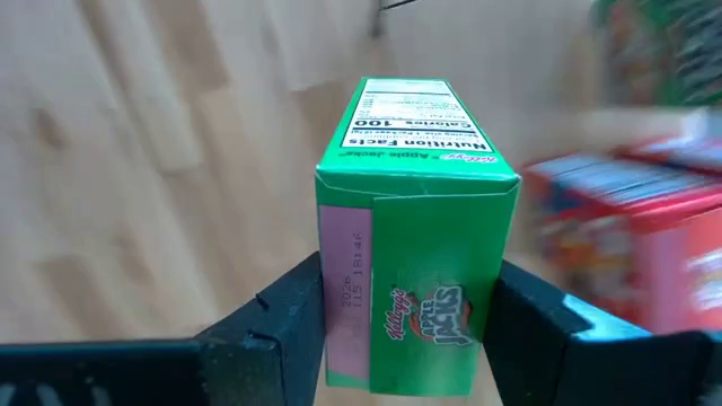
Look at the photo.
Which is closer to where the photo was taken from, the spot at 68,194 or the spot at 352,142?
The spot at 352,142.
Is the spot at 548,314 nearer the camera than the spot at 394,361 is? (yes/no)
Yes.
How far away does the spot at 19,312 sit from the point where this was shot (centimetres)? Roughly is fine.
Around 33 cm.
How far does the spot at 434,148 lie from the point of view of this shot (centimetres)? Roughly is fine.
Around 8 cm.
